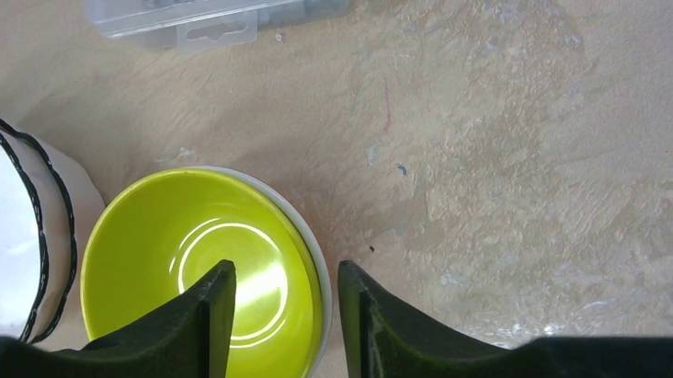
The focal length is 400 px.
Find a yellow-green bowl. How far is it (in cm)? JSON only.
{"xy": [189, 218], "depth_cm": 19.8}
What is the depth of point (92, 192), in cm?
23.6
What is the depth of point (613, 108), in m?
0.18
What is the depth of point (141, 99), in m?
0.24
